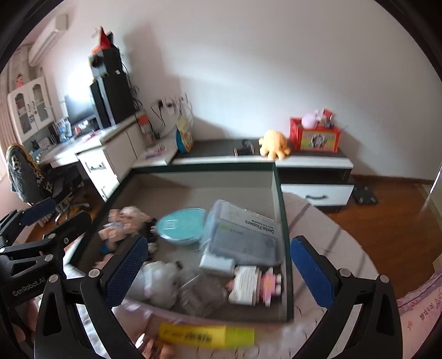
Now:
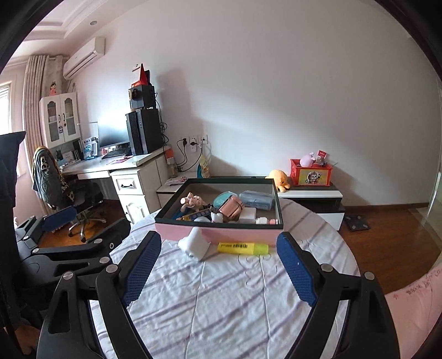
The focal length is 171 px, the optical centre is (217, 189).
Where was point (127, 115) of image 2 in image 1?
[89, 87]
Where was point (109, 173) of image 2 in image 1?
[77, 156]
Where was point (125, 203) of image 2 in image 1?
[99, 186]
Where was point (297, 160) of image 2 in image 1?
[299, 119]
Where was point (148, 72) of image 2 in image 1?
[110, 34]
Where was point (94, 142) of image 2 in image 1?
[67, 122]
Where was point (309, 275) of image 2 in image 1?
on the gripper
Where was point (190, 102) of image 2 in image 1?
[162, 58]
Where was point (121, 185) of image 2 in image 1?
[90, 168]
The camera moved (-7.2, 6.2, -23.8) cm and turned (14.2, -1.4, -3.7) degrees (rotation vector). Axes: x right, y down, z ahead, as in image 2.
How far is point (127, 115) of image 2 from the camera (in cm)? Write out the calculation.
Same point in image 1: (89, 87)
Lens distortion: too large to triangulate
Depth ≈ 112.9 cm
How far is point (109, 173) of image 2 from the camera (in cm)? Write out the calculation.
Same point in image 1: (77, 156)
Lens distortion: too large to triangulate
Depth ≈ 115.7 cm
